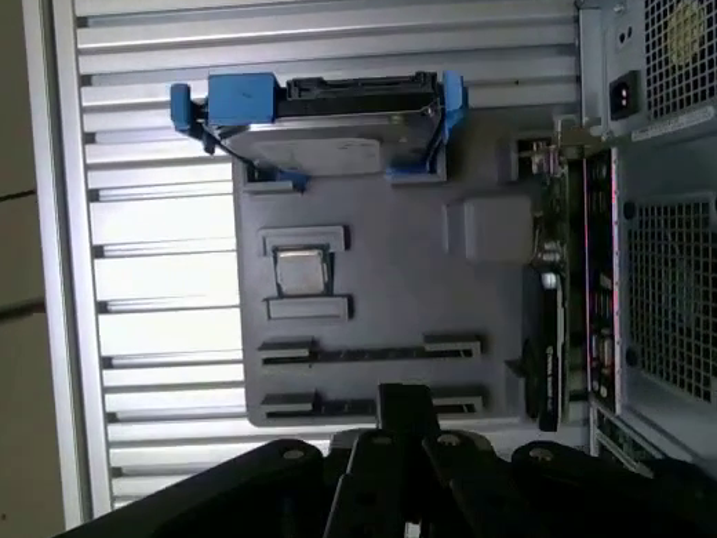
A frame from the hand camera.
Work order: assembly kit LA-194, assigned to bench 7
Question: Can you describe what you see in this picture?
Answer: I see a grey plate holding computer parts, including a drive with brackets and a small square chip, on a slatted metal surface beside an open computer case, with my black gripper at the bottom.

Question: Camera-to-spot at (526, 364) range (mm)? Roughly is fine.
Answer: The spot at (526, 364) sits 331 millimeters from the camera.

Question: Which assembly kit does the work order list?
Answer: The work order lists assembly kit LA-194.

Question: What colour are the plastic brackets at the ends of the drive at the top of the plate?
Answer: The brackets are blue.

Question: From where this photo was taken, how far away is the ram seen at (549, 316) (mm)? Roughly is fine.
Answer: The range from the camera to the ram seen at (549, 316) is 293 millimeters.

